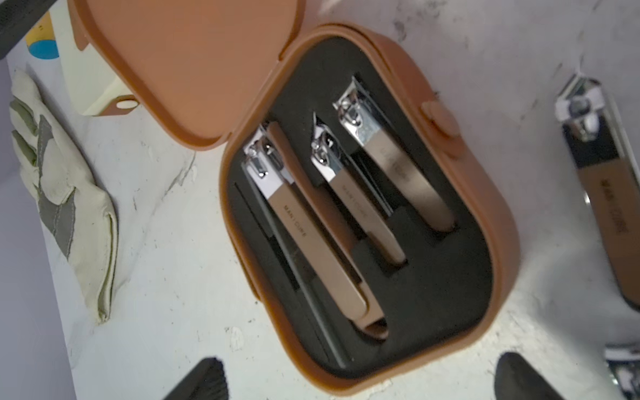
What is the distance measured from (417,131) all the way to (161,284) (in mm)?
244

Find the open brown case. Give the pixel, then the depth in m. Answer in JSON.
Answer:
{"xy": [406, 210], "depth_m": 0.116}

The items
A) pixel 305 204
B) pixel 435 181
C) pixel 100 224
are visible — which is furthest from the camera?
pixel 100 224

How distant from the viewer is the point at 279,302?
169 mm

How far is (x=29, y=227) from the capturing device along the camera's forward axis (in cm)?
52.9

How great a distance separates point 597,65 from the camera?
0.08 meters

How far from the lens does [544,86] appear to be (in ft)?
0.30

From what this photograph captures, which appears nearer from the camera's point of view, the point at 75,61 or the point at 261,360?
the point at 261,360

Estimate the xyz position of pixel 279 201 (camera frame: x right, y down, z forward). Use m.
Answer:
(-0.015, 0.000, 0.144)

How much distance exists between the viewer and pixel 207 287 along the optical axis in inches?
9.43

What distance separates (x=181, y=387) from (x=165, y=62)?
13.9cm

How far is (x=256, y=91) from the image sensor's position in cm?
15.1

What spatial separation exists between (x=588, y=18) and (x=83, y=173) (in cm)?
37.2

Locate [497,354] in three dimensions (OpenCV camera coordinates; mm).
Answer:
(59, 47, 118)

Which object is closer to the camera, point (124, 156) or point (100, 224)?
point (124, 156)

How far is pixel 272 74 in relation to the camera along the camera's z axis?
0.14 metres

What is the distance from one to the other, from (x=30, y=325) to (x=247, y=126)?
1.758ft

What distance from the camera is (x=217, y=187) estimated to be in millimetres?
214
